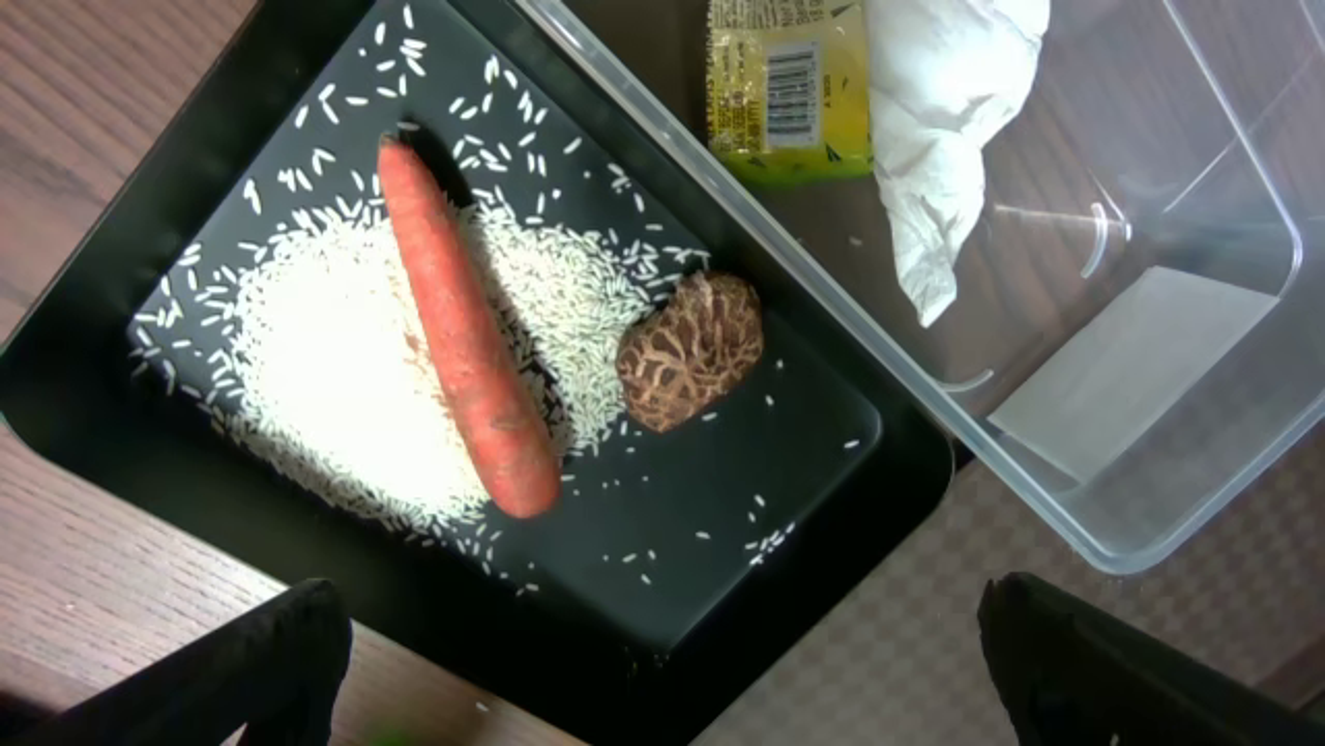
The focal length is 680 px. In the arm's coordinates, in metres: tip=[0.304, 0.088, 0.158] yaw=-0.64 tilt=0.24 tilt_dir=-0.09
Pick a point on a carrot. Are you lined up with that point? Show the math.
Carrot: pixel (499, 423)
Going straight down, the gripper lands at: (573, 321)
Error right in the picture ≈ -0.028 m
Error up in the picture ≈ -0.027 m
Picture right, in the arm's axes = (cos(yaw), sin(yaw)) = (cos(-0.64), sin(-0.64)) = (0.802, -0.597)
Picture up, in the arm's axes = (-sin(yaw), cos(yaw)) = (0.597, 0.802)
Move = error right · picture right + error up · picture up = -0.028 · (0.802, -0.597) + (-0.027) · (0.597, 0.802) = (-0.039, -0.005) m
New position = tip + move = (0.304, 0.088) + (-0.039, -0.005) = (0.265, 0.083) m
Length of the move = √((-0.039)² + (-0.005)²) = 0.039 m
Lined up (within 0.02 m)? 0.039 ≥ 0.02, so no
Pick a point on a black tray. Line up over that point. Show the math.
Black tray: pixel (624, 655)
Going straight down, the gripper lands at: (573, 321)
Error right in the picture ≈ 0.017 m
Error up in the picture ≈ -0.160 m
Picture right, in the arm's axes = (cos(yaw), sin(yaw)) = (cos(-0.64), sin(-0.64)) = (0.802, -0.597)
Picture up, in the arm's axes = (-sin(yaw), cos(yaw)) = (0.597, 0.802)
Move = error right · picture right + error up · picture up = 0.017 · (0.802, -0.597) + (-0.160) · (0.597, 0.802) = (-0.082, -0.138) m
New position = tip + move = (0.304, 0.088) + (-0.082, -0.138) = (0.222, -0.050) m
Length of the move = √((-0.082)² + (-0.138)²) = 0.161 m
Already lined up (within 0.02 m)? 0.161 ≥ 0.02, so no
